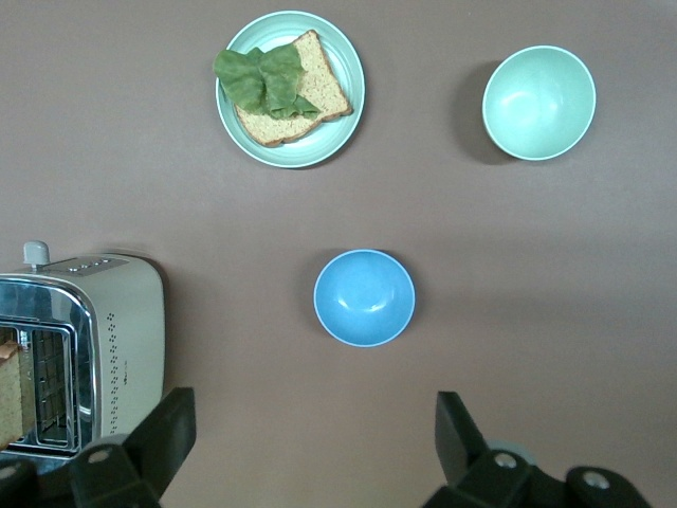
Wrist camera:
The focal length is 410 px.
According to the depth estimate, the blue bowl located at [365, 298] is 59.5 cm from the camera.
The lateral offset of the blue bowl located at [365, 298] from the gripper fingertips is 4.4 cm to the right.
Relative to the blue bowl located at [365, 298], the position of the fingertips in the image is lower.
